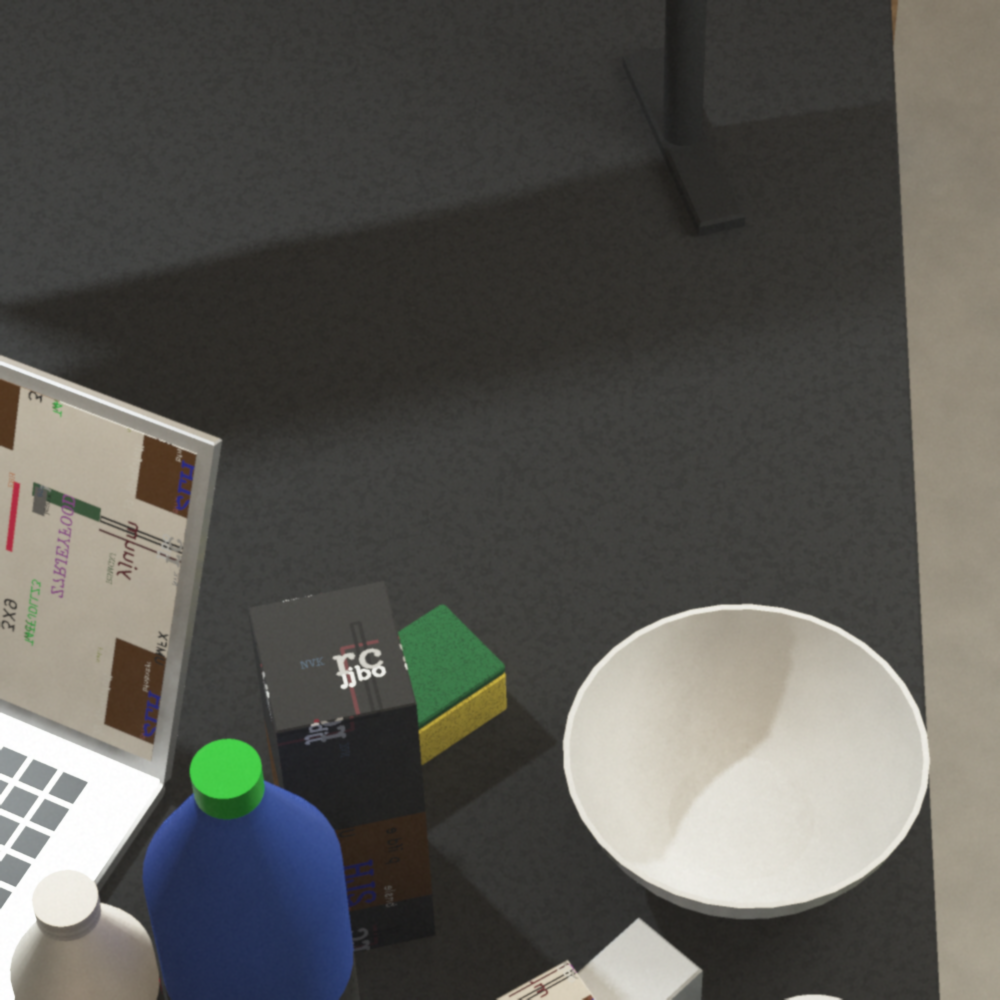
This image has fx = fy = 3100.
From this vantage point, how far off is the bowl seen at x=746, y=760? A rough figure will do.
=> 167 cm
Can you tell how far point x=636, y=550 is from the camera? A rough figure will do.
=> 176 cm
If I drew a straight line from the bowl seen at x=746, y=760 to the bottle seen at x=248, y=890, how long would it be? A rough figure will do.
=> 42 cm
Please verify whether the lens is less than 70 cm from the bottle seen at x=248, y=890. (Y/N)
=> N
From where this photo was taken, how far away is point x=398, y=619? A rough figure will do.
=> 174 cm
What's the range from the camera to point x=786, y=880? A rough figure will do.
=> 162 cm
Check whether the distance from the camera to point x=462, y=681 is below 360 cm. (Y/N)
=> Y
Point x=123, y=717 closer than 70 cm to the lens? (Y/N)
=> N
